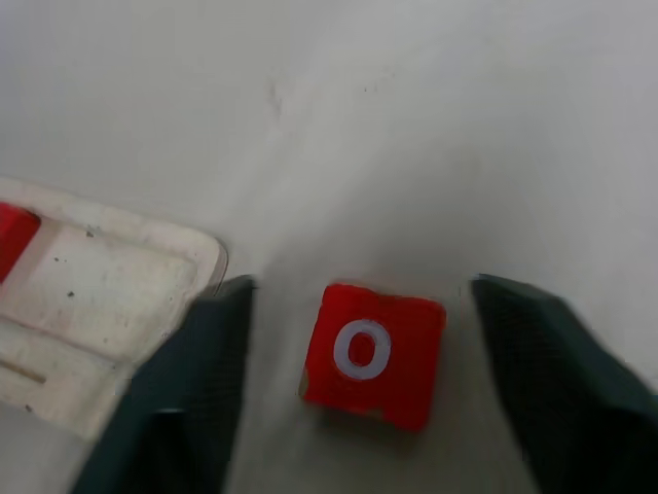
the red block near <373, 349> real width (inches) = 1.2
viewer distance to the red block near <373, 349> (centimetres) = 9.5
